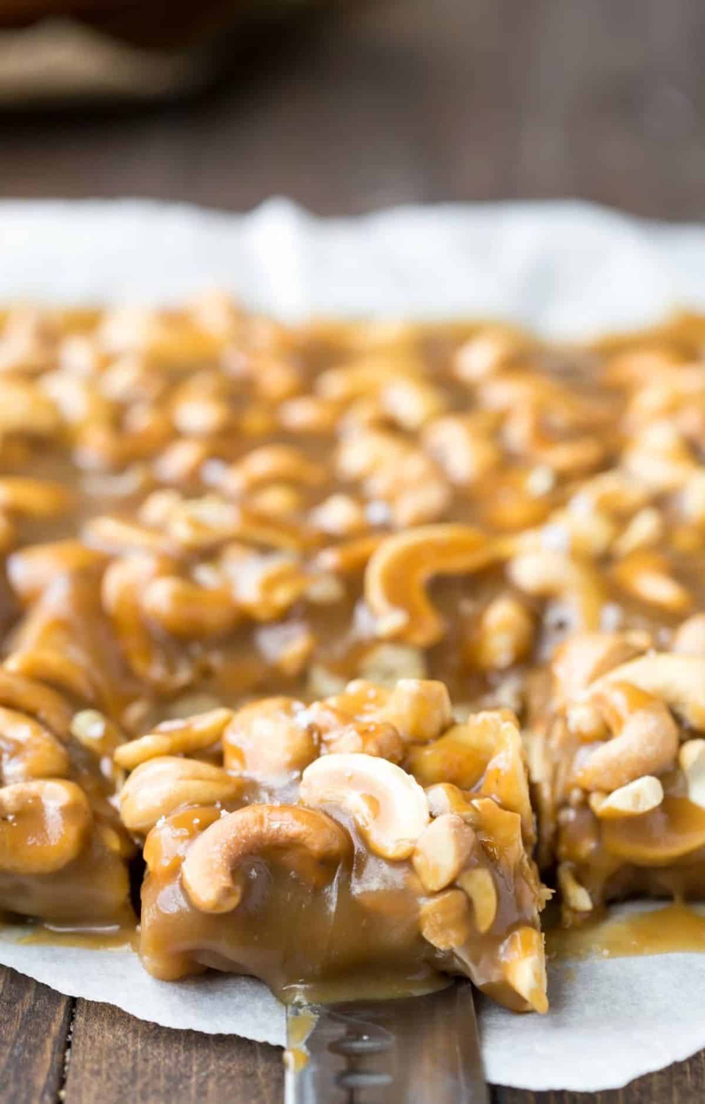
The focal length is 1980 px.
Prompt: Hey, how wide's the caramel cashew bar at (343, 848) in metres? Just the number.
Response: 0.058

Prompt: Not the length, the width: how wide is the chopped nut piece at (442, 851) in metres? Just the number.
Response: 0.007

Prompt: How wide is the cashew nut at (262, 840), so I know how far to open the claw in metres? Just the number.
Response: 0.014

Prompt: Kindly provide the distance between the cashew nut at (262, 840) and the chopped nut piece at (442, 851). Report lengths in metres. Just the number.
Response: 0.025

Prompt: What's the camera depth reading for the chopped nut piece at (442, 851) in metres? Just the number.
Response: 0.277

Prompt: How long is the cashew nut at (262, 840) please in metres? Just the number.
Response: 0.024

Prompt: real length of the chopped nut piece at (442, 851) in metres? Just the number.
Response: 0.011

Prompt: Give me the range from the camera to the cashew nut at (262, 840). Report lengths in metres. Just the number.
Response: 0.279

